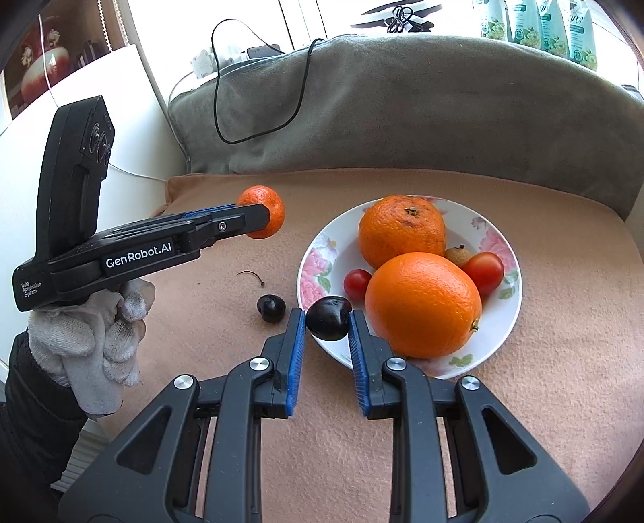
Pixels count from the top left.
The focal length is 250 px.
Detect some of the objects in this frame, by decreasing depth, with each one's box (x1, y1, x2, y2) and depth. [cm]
- white floral plate: [297, 196, 522, 379]; 22.4 cm
- red cherry tomato: [343, 269, 372, 301]; 19.1 cm
- large orange: [358, 195, 446, 269]; 17.3 cm
- red cherry tomato: [462, 252, 504, 297]; 14.8 cm
- large orange: [365, 253, 481, 358]; 11.9 cm

